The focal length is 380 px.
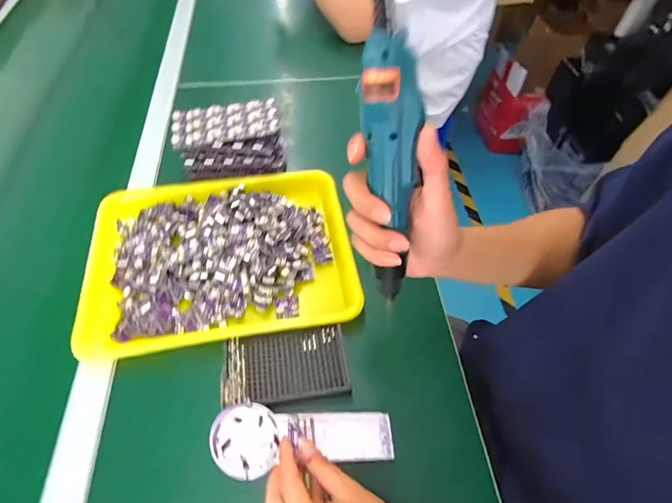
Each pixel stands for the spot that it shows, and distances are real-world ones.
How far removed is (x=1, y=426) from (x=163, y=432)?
0.585 metres

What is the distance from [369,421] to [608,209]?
300mm

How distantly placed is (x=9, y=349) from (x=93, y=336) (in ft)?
1.957

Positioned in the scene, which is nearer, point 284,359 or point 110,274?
point 284,359

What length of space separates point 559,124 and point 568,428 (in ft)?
4.177

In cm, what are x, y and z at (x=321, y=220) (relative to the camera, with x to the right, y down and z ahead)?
(-2.1, -4.3, 53.5)

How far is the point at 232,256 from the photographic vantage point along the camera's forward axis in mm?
470

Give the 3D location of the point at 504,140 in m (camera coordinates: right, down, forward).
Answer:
(0.704, -0.466, 1.632)

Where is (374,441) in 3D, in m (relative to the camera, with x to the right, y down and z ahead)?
(0.038, 0.192, 0.377)

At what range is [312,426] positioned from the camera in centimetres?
37.3

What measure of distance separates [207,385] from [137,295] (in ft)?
0.498

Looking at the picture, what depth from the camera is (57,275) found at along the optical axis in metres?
0.872

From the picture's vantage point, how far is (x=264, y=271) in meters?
0.470

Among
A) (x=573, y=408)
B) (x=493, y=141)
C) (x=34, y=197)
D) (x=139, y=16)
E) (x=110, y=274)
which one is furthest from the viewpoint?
(x=493, y=141)

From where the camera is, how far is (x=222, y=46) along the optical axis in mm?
1092

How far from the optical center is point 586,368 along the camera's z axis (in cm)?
32.9

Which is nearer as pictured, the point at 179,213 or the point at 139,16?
the point at 179,213

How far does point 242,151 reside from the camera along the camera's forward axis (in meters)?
0.540

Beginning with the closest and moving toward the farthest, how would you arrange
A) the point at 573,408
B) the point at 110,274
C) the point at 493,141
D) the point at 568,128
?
the point at 573,408
the point at 110,274
the point at 568,128
the point at 493,141

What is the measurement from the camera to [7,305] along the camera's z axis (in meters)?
0.817

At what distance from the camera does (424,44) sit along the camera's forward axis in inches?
36.84

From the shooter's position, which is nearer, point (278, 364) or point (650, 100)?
point (278, 364)

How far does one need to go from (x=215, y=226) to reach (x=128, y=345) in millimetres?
172
